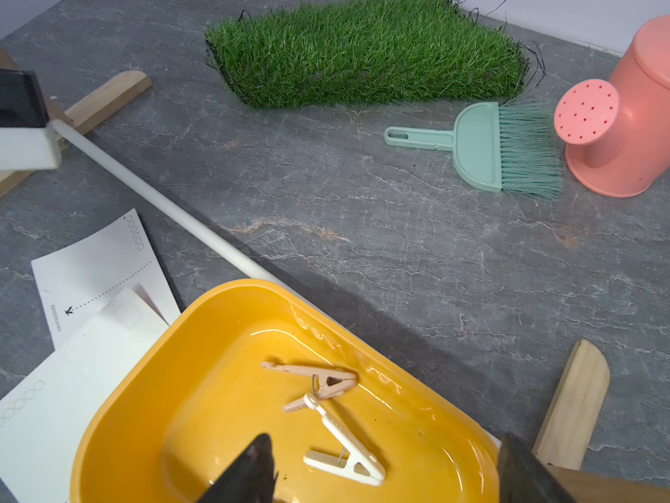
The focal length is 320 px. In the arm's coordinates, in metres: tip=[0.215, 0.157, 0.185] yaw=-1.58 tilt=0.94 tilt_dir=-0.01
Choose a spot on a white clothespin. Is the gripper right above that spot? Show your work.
White clothespin: pixel (359, 467)
Spot straight below the gripper: (385, 452)
Gap right in the picture ≈ -0.019 m
Gap up in the picture ≈ -0.010 m
Picture right, in the arm's axes = (cos(yaw), sin(yaw)) = (cos(-1.58), sin(-1.58)) = (-0.009, -1.000)
Picture up, in the arm's axes = (-sin(yaw), cos(yaw)) = (1.000, -0.009)
Move = gap right * picture right + gap up * picture up = -0.019 * (-0.009, -1.000) + (-0.010) * (1.000, -0.009) = (-0.010, 0.019) m
Goal = tip + move = (0.215, 0.157) + (-0.010, 0.019) = (0.205, 0.176) m
Distance to move = sqrt((-0.010)^2 + 0.019^2) = 0.021 m
Lined up (within 0.02 m)? 0.021 >= 0.02, so no
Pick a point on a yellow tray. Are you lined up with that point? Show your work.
Yellow tray: pixel (196, 400)
Spot straight below the gripper: (385, 452)
Gap right in the picture ≈ -0.151 m
Gap up in the picture ≈ 0.033 m
Picture right, in the arm's axes = (cos(yaw), sin(yaw)) = (cos(-1.58), sin(-1.58)) = (-0.009, -1.000)
Picture up, in the arm's axes = (-sin(yaw), cos(yaw)) = (1.000, -0.009)
Move = gap right * picture right + gap up * picture up = -0.151 * (-0.009, -1.000) + 0.033 * (1.000, -0.009) = (0.034, 0.151) m
Goal = tip + move = (0.215, 0.157) + (0.034, 0.151) = (0.249, 0.308) m
Distance to move = sqrt(0.034^2 + 0.151^2) = 0.155 m
Lined up (within 0.02 m)? 0.155 >= 0.02, so no
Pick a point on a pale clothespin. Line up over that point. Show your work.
Pale clothespin: pixel (334, 380)
Spot straight below the gripper: (385, 452)
Gap right in the picture ≈ -0.042 m
Gap up in the picture ≈ 0.048 m
Picture right, in the arm's axes = (cos(yaw), sin(yaw)) = (cos(-1.58), sin(-1.58)) = (-0.009, -1.000)
Picture up, in the arm's axes = (-sin(yaw), cos(yaw)) = (1.000, -0.009)
Move = gap right * picture right + gap up * picture up = -0.042 * (-0.009, -1.000) + 0.048 * (1.000, -0.009) = (0.048, 0.042) m
Goal = tip + move = (0.215, 0.157) + (0.048, 0.042) = (0.263, 0.199) m
Distance to move = sqrt(0.048^2 + 0.042^2) = 0.064 m
Lined up before the move (within 0.02 m)? 0.064 >= 0.02, so no
